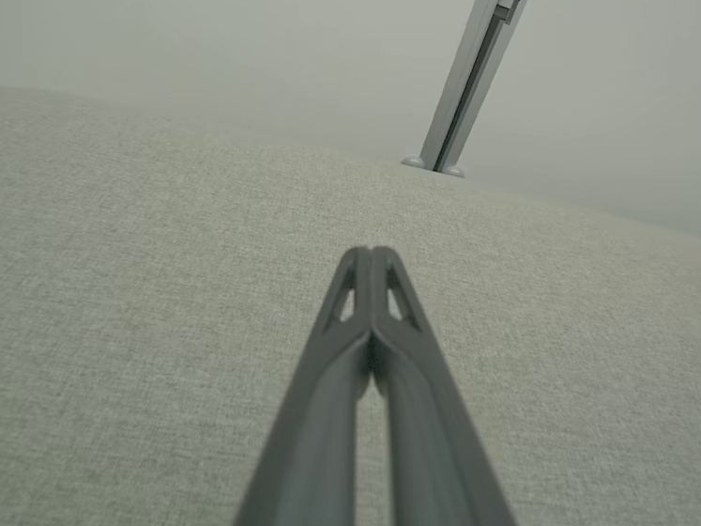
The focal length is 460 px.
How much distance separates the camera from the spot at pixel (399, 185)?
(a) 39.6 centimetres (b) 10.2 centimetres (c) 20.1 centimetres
(a)

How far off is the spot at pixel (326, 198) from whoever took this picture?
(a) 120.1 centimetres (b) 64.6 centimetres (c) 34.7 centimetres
(c)

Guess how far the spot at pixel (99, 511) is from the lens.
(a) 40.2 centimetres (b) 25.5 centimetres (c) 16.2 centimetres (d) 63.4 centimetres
(c)

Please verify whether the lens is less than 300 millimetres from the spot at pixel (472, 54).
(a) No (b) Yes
(a)

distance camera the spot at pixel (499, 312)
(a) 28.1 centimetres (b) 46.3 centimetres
(a)

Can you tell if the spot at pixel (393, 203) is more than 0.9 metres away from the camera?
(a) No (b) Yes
(a)

